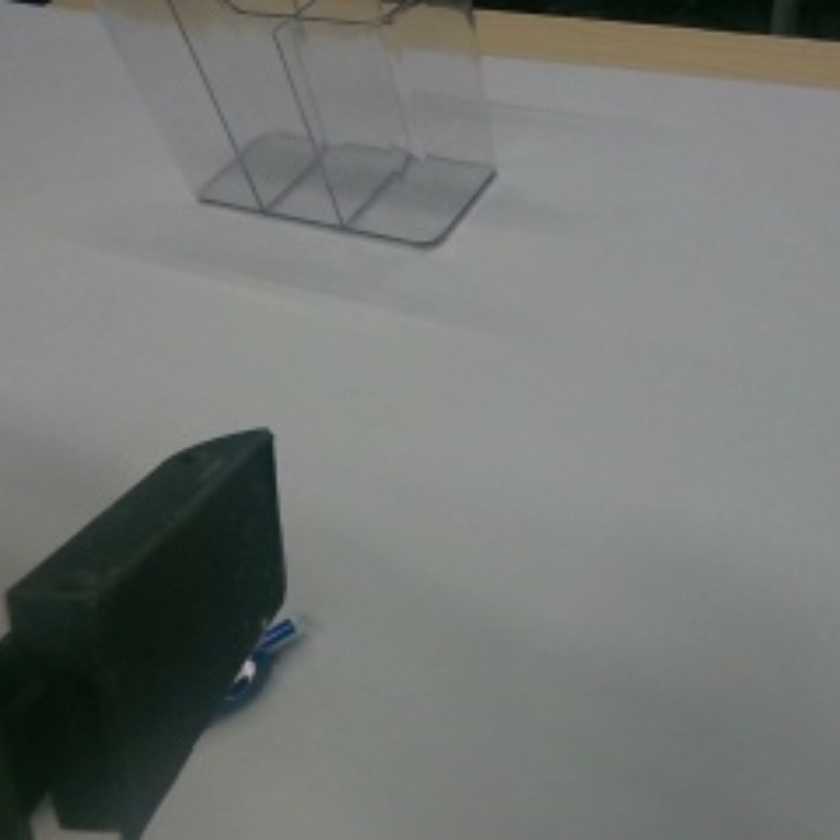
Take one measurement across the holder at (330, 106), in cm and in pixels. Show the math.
Actual size ≈ 13.3 cm
Edge pixels: (159, 124), (488, 124)
Size in pixels = 488 - 159 = 329 px
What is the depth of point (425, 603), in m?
0.200
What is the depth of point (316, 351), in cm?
26.6
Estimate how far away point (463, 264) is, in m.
0.288
